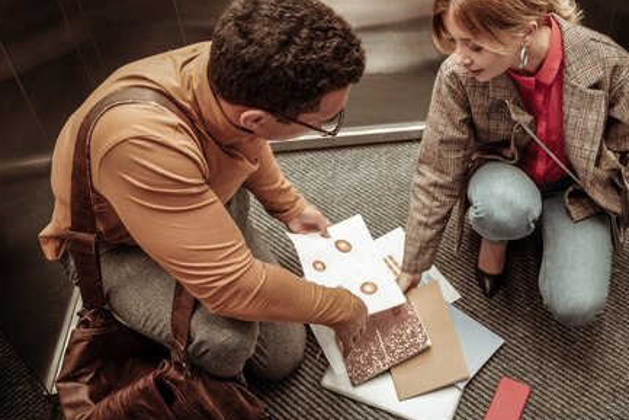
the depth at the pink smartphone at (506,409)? The range from the camera to the pink smartphone at (506,409) is 1.76 metres.
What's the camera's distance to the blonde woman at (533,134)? The blonde woman at (533,134) sits 1.71 metres from the camera.
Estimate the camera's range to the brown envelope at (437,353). The estimated depth of the brown envelope at (437,353) from the camera is 1.81 metres.
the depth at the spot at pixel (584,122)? The spot at pixel (584,122) has a depth from the camera of 1.66 metres.
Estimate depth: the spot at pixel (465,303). The range from the camera to the spot at pixel (465,303) is 1.95 metres.
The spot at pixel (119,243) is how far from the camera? The z-distance from the camera to the spot at pixel (119,243) is 1.57 metres.
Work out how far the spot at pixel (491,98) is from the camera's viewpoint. Along the camera's viewing axis, the spot at pixel (491,98) is 1.68 metres out.
